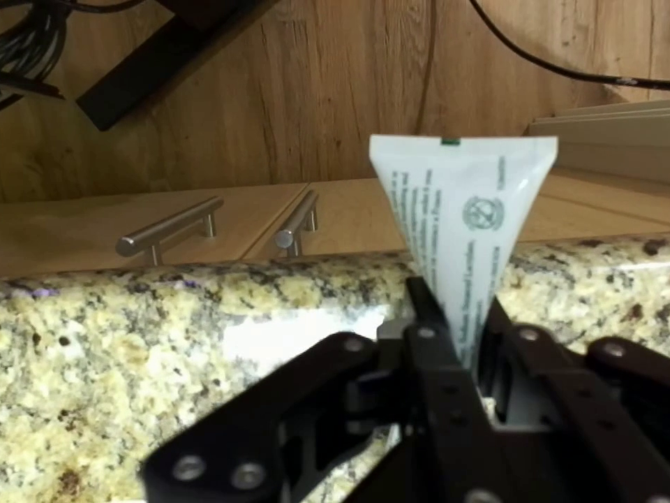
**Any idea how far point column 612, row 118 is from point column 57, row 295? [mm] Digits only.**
714

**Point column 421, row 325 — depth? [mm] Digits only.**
130

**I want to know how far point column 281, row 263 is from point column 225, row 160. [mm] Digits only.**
911

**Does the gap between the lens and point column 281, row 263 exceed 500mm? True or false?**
False.

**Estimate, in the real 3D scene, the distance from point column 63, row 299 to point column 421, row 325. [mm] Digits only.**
152

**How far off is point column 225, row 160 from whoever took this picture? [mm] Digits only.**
1077

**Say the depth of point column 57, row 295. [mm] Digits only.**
210

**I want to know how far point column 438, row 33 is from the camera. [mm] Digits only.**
997

